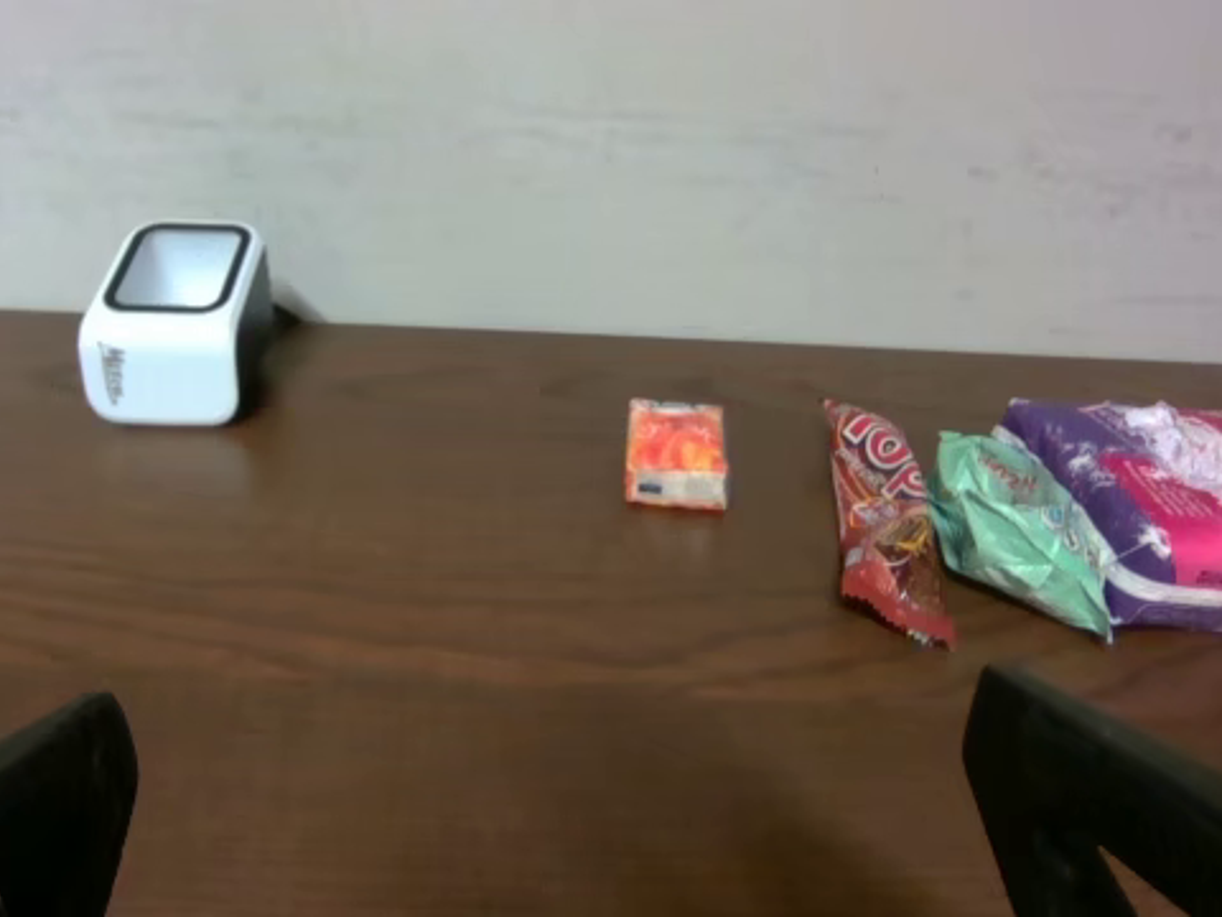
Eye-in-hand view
In the real scene, the red sachet seen at (887, 536) and the white box-shaped scanner seen at (179, 314) are separated by three hundred eighty-three millimetres, point to point.
To fit around the orange box, the fingers should spread fifty millimetres.
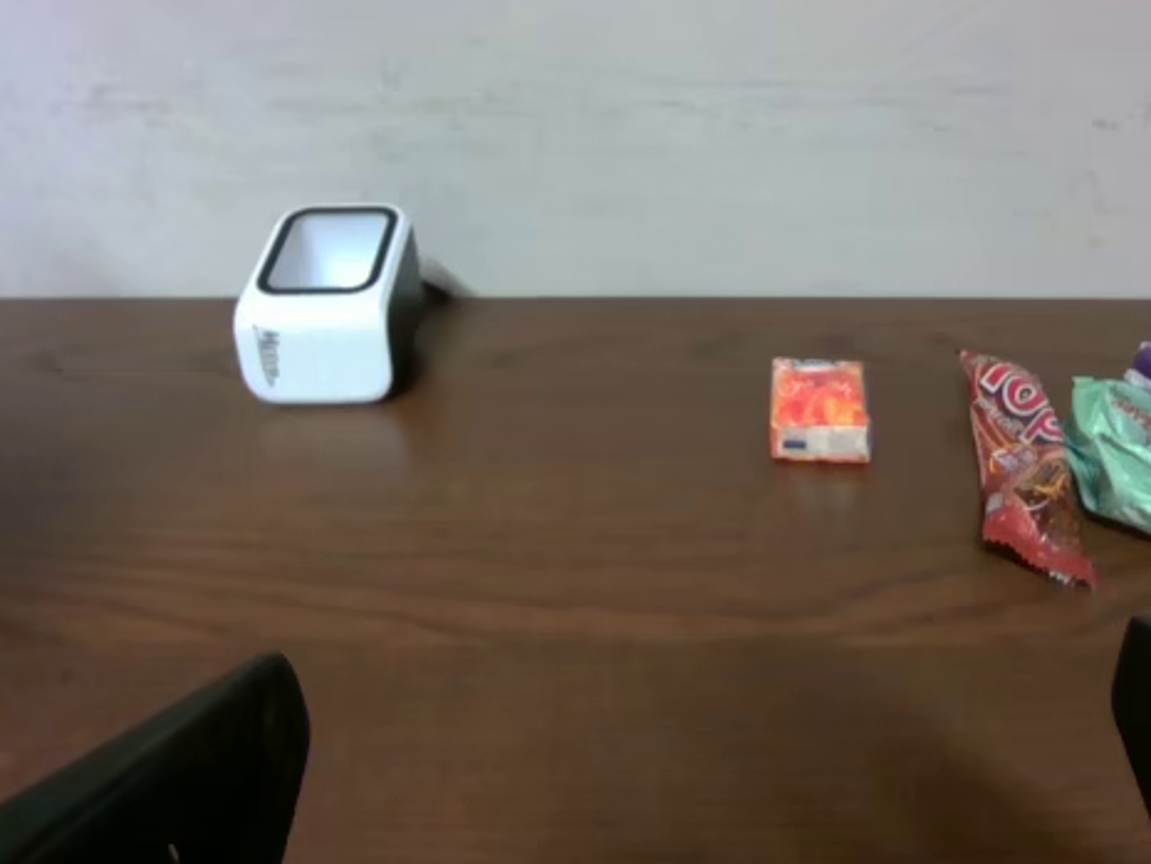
In the real scene, the red sachet seen at (1028, 481) and the white box-shaped scanner seen at (330, 303) are separated by three hundred eighty millimetres, point to point.
To fit around the red sachet, the fingers should spread forty-three millimetres.
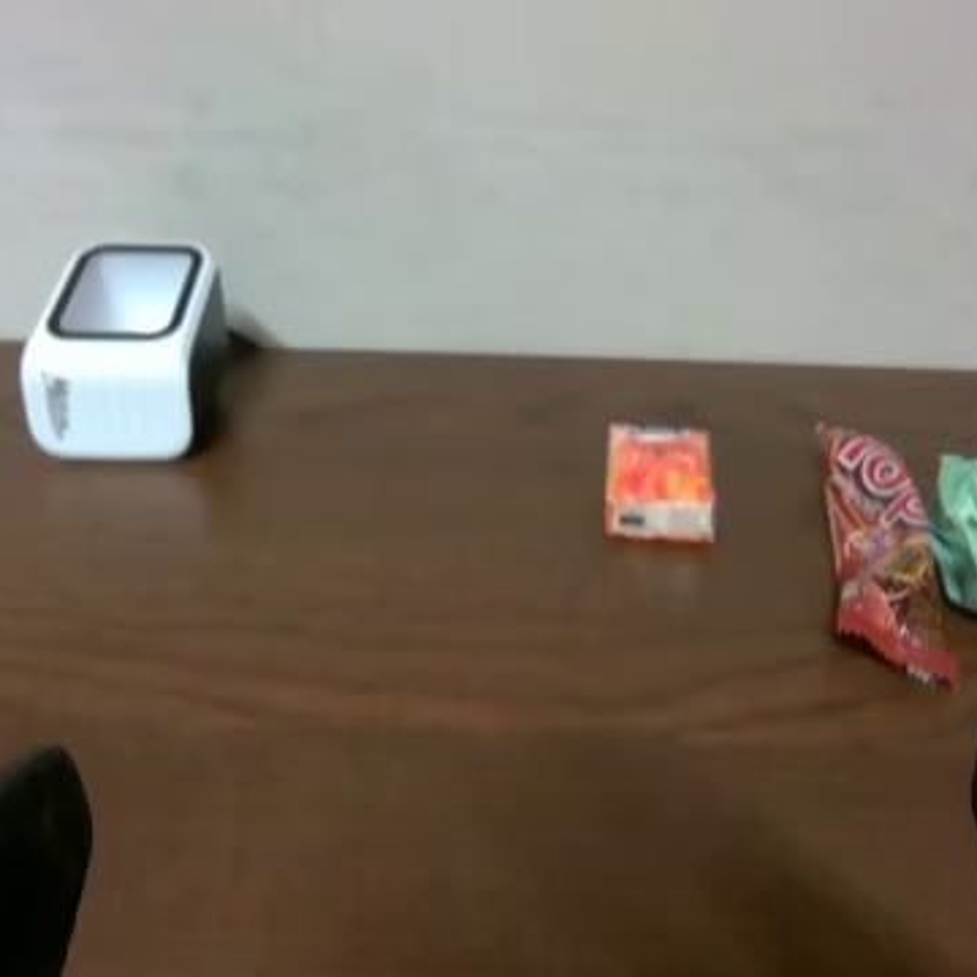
In the real scene, the white box-shaped scanner seen at (126, 340) and the orange box seen at (658, 457) are separated by two hundred eighty millimetres, point to point.
